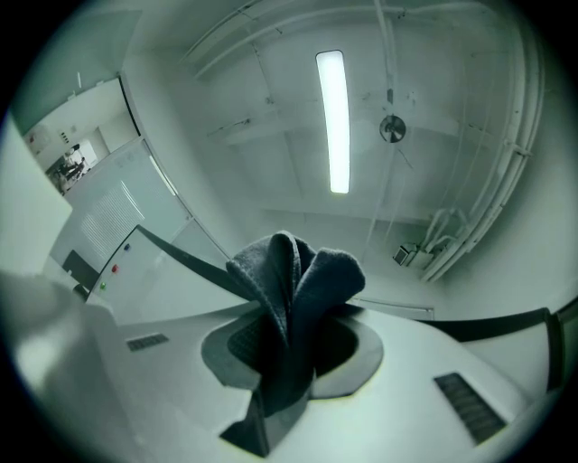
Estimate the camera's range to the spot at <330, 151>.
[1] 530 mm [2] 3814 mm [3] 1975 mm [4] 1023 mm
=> 4
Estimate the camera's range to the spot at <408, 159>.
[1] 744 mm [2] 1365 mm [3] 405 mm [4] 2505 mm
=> 2
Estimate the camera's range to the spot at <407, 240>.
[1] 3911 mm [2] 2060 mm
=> 2
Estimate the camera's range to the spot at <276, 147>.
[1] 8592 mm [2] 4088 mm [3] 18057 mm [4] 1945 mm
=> 4
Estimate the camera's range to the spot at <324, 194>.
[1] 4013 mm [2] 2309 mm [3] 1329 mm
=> 2
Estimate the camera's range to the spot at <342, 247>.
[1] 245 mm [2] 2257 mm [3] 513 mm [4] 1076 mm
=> 2
